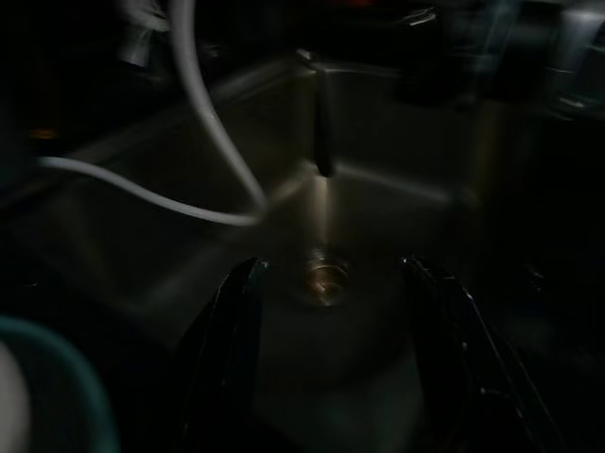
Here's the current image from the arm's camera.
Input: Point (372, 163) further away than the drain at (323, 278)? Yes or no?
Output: yes
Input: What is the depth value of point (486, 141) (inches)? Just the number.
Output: 20.9
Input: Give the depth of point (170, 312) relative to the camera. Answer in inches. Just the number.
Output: 18.2
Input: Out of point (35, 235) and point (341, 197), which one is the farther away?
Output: point (341, 197)
